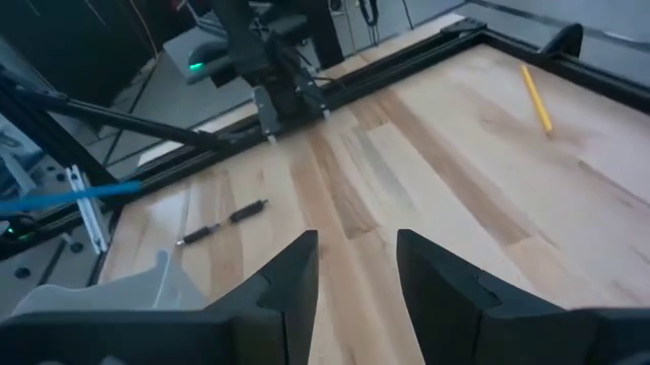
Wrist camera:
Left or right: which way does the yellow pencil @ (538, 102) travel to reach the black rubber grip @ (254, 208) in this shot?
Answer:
Left.
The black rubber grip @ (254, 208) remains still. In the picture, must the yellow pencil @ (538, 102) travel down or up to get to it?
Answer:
Down.
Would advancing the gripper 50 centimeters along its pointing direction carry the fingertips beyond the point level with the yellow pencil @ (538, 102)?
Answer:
Yes.
